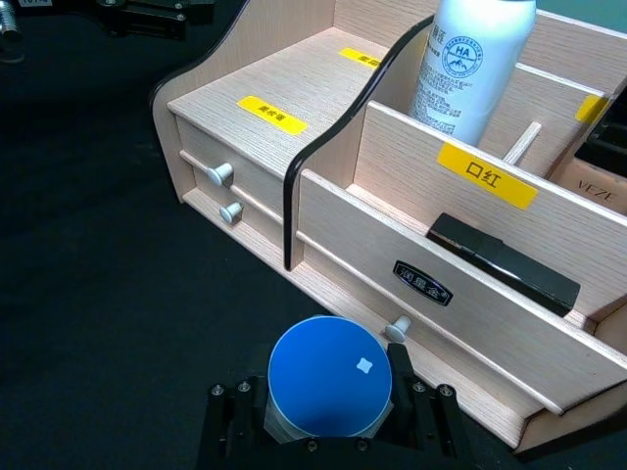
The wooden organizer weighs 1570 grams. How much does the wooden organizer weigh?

1570 grams

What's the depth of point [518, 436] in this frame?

approximately 0.197 m

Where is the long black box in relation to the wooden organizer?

Inside its front compartment

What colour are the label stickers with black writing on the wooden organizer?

Yellow

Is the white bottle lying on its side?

No, the white bottle is standing upright.

